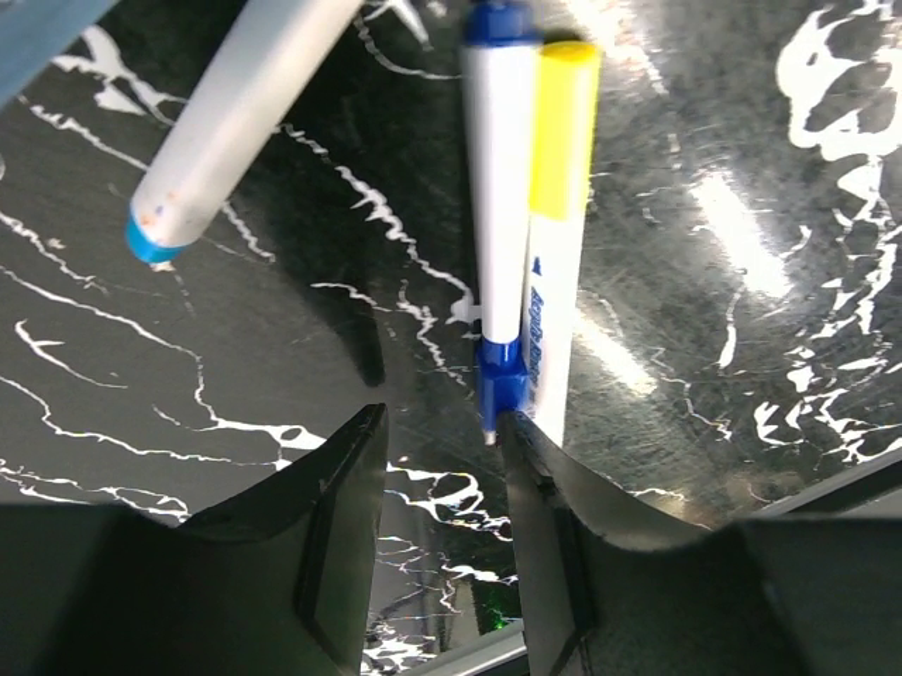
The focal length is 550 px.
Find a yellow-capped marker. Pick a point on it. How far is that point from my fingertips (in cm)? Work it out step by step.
Where the fingertips would meet: pixel (446, 414), depth ≈ 14.9 cm
Yellow-capped marker: pixel (568, 64), depth ≈ 9.1 cm
Forward = object depth - fingertip depth = 9.1 - 14.9 = -5.8 cm
Right of the fingertips ≈ 2.1 cm
Down from the fingertips ≈ -6.6 cm
Distance = √(forward² + right² + down²) = √((-5.8)² + 2.1² + (-6.6)²) = 9.0 cm
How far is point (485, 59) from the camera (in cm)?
9.1
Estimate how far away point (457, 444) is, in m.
0.178
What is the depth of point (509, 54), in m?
0.090
